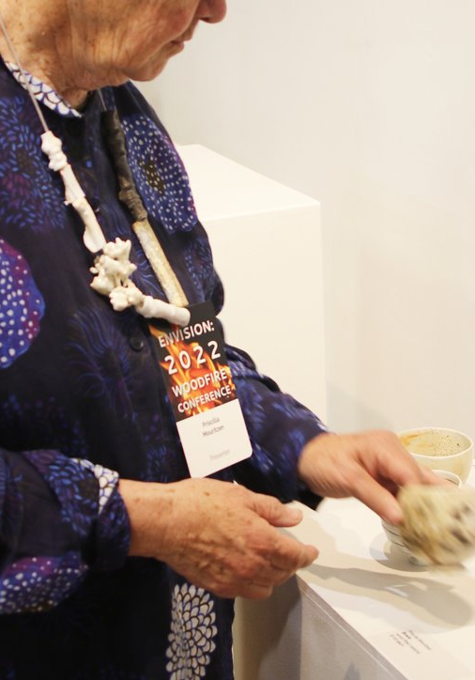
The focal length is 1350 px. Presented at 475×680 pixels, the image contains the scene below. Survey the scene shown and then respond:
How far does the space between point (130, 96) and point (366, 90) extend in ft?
3.95

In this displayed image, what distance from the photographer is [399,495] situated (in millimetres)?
1300

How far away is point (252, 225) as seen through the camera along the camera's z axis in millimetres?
2187

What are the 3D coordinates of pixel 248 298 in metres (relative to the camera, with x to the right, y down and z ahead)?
(0.02, -0.07, 2.22)

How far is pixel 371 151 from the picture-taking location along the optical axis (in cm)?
243

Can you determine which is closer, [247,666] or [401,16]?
[247,666]

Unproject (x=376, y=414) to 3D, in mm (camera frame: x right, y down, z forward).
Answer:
(268, 143, 2590)

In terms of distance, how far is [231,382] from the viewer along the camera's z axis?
124cm

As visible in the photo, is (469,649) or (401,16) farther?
(401,16)

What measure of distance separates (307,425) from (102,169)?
34 centimetres

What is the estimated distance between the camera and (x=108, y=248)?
1108 mm

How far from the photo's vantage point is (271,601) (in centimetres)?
149

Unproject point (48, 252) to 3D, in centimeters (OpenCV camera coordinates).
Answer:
(-15, -7, 106)

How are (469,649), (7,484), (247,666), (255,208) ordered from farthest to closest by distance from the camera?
(255,208), (247,666), (469,649), (7,484)

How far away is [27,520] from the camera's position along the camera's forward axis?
1029 mm

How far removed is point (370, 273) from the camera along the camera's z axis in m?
2.51

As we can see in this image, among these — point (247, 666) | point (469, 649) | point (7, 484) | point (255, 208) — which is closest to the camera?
point (7, 484)

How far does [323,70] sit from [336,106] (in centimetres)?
9

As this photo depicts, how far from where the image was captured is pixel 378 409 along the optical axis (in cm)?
258

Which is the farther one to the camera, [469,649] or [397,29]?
[397,29]

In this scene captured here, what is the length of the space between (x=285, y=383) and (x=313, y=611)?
0.95 meters

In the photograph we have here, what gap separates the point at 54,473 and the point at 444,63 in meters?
1.29

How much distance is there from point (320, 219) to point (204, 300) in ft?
3.71
